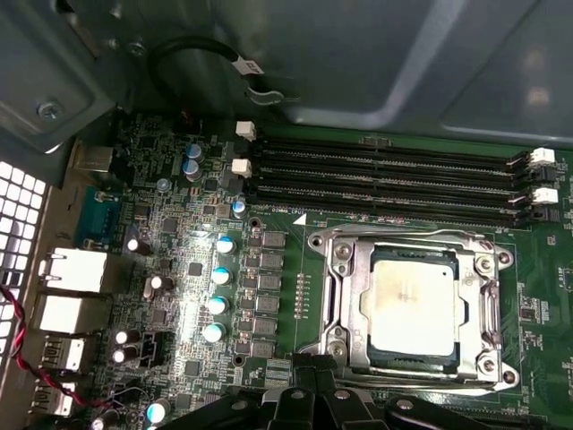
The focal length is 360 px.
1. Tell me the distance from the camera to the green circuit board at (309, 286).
6.8 inches
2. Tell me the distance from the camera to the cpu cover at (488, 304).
6.6 inches
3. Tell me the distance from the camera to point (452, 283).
6.6 inches
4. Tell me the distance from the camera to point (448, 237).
6.9 inches
